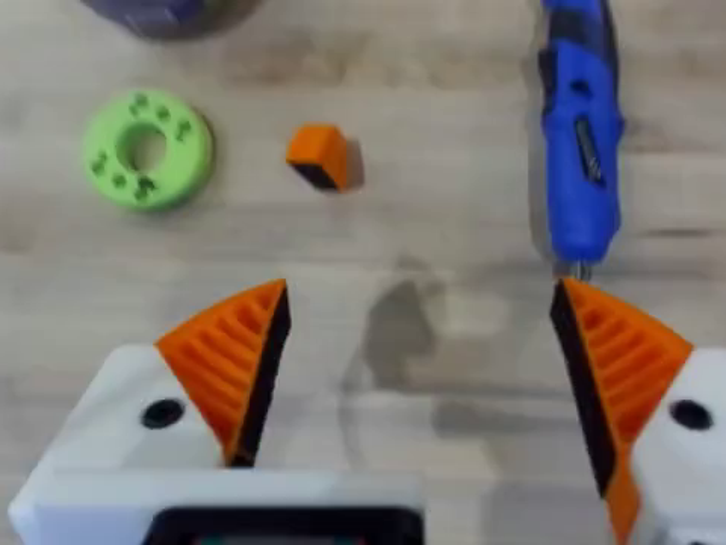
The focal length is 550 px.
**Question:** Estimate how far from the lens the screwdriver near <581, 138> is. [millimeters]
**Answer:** about 343 mm

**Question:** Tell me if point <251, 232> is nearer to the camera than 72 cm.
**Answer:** yes

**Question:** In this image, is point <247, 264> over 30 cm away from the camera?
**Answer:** yes

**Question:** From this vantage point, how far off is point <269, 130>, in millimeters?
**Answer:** about 418 mm

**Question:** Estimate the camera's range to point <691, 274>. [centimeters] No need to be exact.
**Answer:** about 37 cm

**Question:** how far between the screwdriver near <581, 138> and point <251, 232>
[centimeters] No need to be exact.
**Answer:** about 24 cm

